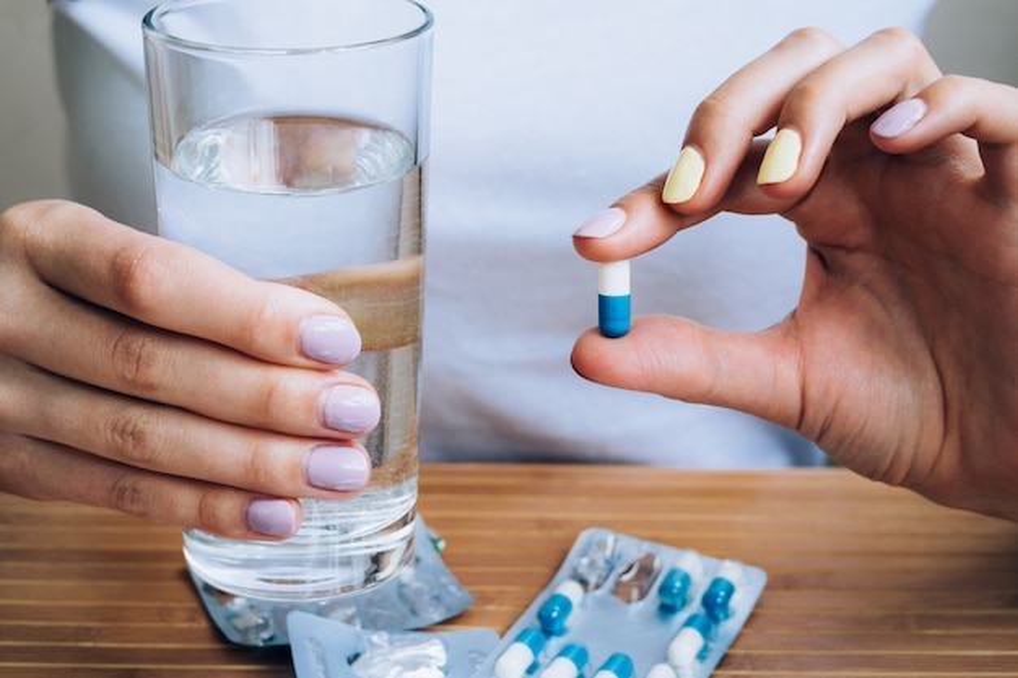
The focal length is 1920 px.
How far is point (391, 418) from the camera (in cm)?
42.6
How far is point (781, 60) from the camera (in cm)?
46.2
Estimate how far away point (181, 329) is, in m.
0.412
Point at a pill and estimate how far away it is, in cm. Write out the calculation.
Location: (613, 299)
Endpoints: (613, 262), (613, 337)
Span in pixels = 337 − 262 = 75 px
Physical span ≈ 1.8 cm
Depth = focal length × physical span / span in pixels = 1920 × 1.8 / 75 = 46.1 cm
